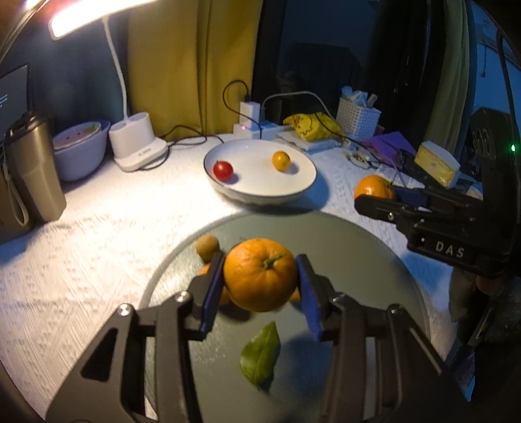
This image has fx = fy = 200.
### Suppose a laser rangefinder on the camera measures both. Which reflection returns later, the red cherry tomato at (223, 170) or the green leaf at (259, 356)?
the red cherry tomato

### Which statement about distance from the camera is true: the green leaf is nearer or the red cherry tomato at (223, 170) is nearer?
the green leaf is nearer

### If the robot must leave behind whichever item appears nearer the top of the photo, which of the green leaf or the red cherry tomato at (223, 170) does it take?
the green leaf

